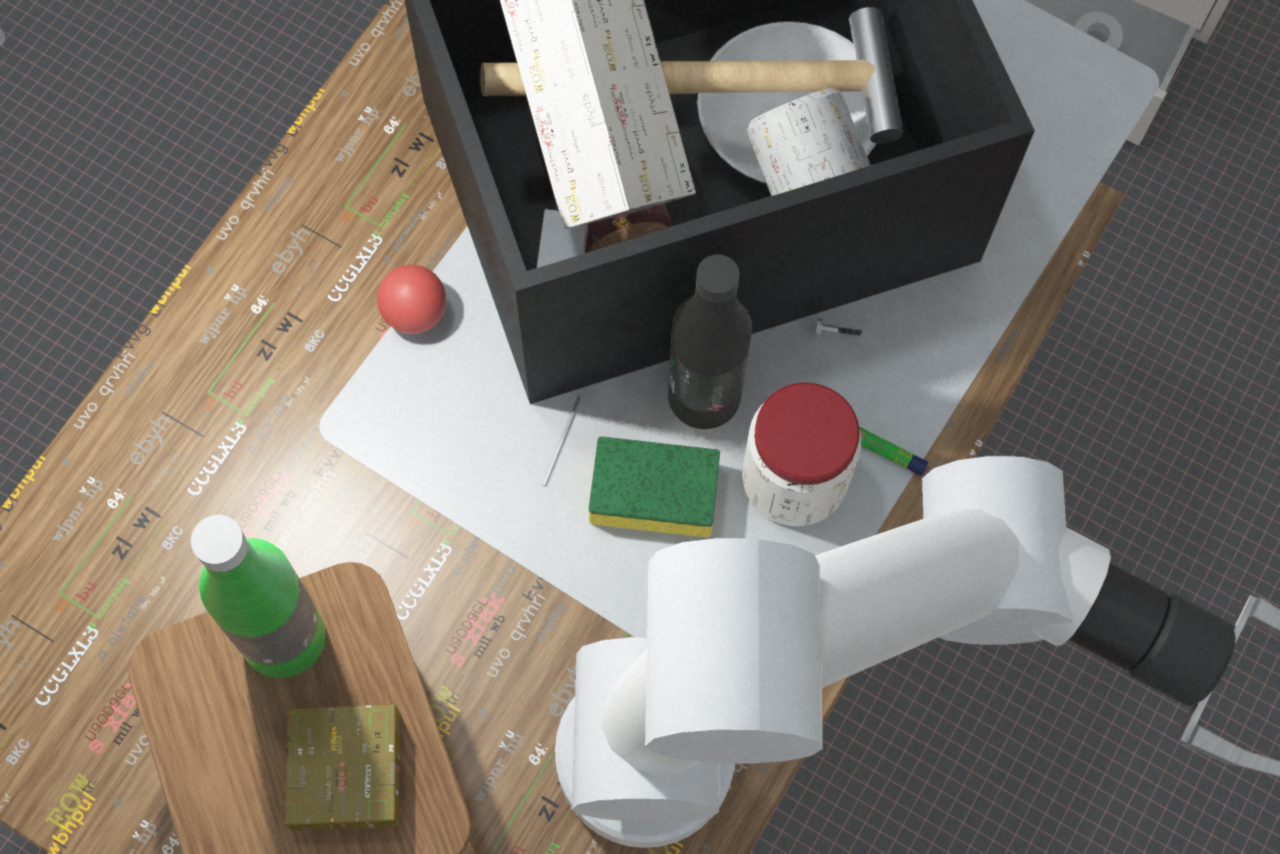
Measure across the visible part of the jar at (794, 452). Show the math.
Actual span ≈ 8.4 cm
Edge pixels: (747, 442), (855, 466)
Span in pixels = √((855 - 747)² + (466 - 442)²) = 111 px
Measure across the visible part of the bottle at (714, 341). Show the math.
Actual span ≈ 5.8 cm
Edge pixels: (671, 338), (749, 344)
Span in pixels = √((749 - 671)² + (344 - 338)²) = 78 px
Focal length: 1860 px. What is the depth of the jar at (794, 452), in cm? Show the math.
Depth = focal length · actual span / span in pixels = 1860 · 8.4 / 111 = 140.8 cm
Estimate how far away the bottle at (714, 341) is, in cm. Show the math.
Depth = focal length · actual span / span in pixels = 1860 · 5.8 / 78 = 138.3 cm
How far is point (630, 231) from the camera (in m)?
1.49
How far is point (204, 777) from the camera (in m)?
1.28
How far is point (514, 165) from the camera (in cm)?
159.6
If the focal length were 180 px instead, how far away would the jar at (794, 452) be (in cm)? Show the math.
Depth = focal length · actual span / span in pixels = 180 · 8.4 / 111 = 13.6 cm
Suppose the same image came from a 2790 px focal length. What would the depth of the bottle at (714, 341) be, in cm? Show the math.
Depth = focal length · actual span / span in pixels = 2790 · 5.8 / 78 = 207.5 cm
